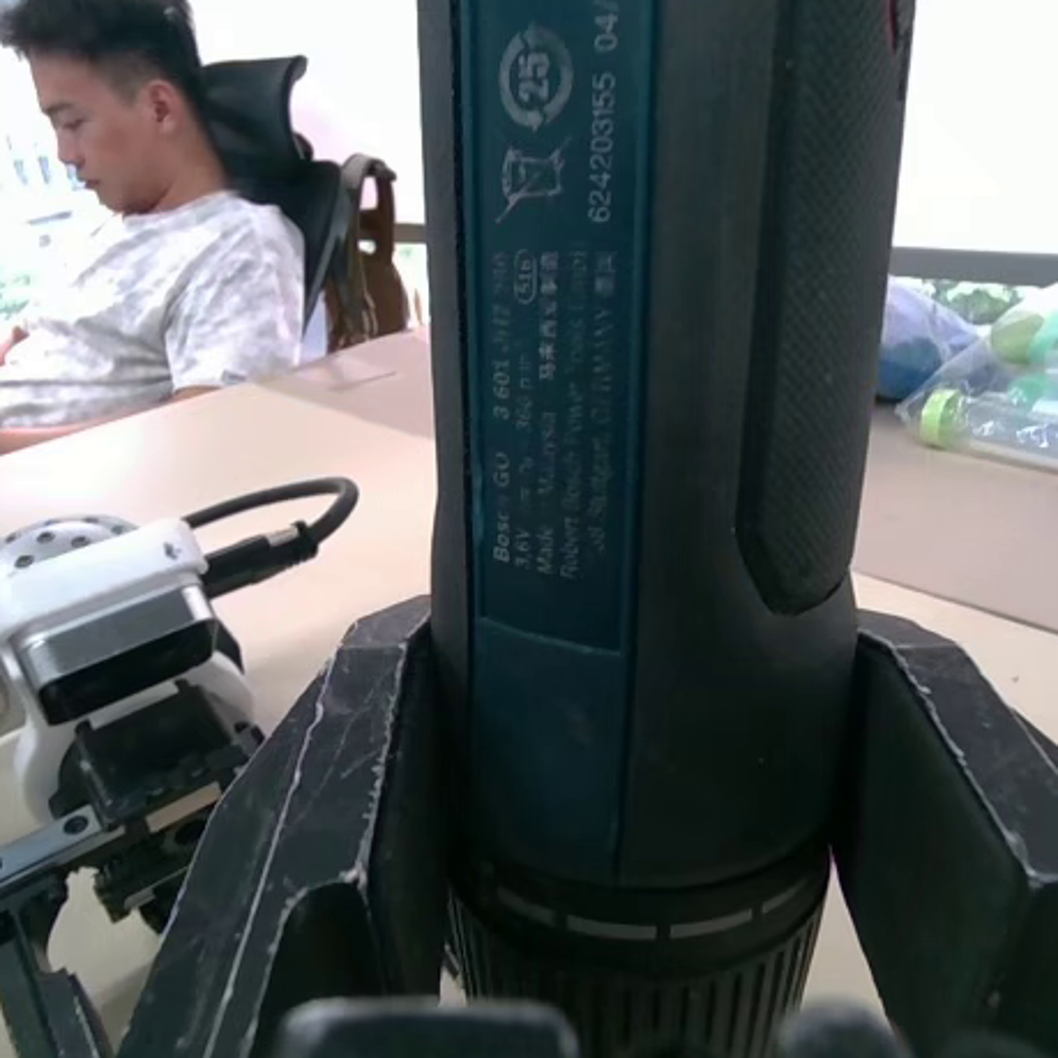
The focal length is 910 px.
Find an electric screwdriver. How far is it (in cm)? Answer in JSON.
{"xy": [664, 153], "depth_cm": 5.8}
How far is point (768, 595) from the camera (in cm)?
6.6
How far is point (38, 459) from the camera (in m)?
0.654
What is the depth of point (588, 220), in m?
0.060
